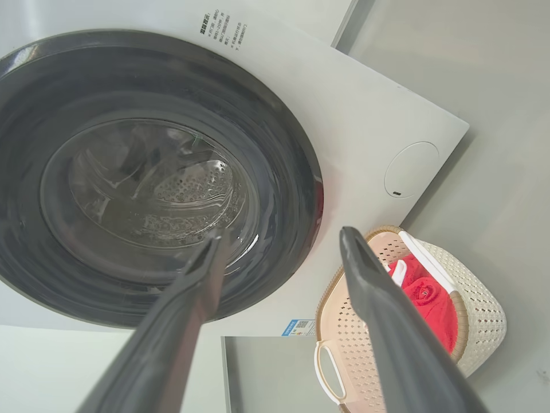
Input: Camera distance of the spot at (281, 322)? A rough figure will do.
Output: The spot at (281, 322) sits about 610 mm away.
Input: Looking at this photo, what's the depth of the spot at (423, 162)? A rough figure will do.
Output: That's 475 mm.
Input: The spot at (437, 175) vs the spot at (545, 273): is the first one farther from the camera?
Output: yep
